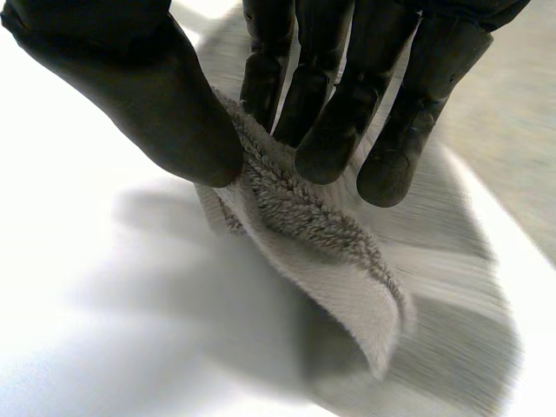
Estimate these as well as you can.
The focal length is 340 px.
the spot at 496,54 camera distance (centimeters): 74.2
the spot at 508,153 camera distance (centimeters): 68.0
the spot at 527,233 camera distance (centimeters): 62.3
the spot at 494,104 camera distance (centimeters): 72.2
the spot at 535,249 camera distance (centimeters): 59.7
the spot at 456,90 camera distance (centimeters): 80.5
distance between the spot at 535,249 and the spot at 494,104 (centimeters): 31.9
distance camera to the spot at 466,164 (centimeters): 74.2
